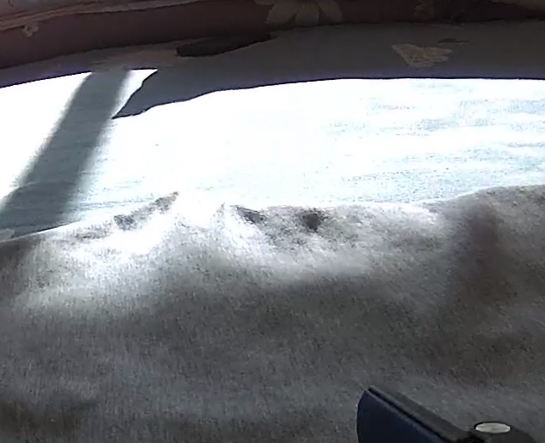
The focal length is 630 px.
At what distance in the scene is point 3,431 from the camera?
20.0 cm

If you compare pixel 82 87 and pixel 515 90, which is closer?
pixel 515 90

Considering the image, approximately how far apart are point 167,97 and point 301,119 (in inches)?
7.54

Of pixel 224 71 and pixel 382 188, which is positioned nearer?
pixel 382 188

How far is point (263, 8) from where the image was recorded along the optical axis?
3.237 ft

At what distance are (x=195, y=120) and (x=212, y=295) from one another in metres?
0.314

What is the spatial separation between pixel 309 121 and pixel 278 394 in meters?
0.338

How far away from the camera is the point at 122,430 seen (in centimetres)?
19.4

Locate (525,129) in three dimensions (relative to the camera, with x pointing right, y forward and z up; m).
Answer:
(0.195, 0.454, 0.069)

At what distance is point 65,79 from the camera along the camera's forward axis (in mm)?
764

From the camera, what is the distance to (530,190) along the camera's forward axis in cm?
29.4

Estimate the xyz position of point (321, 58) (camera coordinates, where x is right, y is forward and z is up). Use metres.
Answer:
(0.063, 0.747, 0.195)

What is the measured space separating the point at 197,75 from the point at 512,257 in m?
0.548

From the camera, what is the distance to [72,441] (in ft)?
0.632

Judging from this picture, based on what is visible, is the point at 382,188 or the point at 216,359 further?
the point at 382,188

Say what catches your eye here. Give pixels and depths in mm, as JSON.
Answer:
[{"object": "folded quilt", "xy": [8, 13], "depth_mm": 1006}, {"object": "light floral bedsheet", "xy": [8, 167], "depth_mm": 489}, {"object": "pants", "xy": [220, 320], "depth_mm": 248}]

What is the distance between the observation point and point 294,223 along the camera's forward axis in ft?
1.004

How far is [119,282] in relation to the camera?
0.939ft
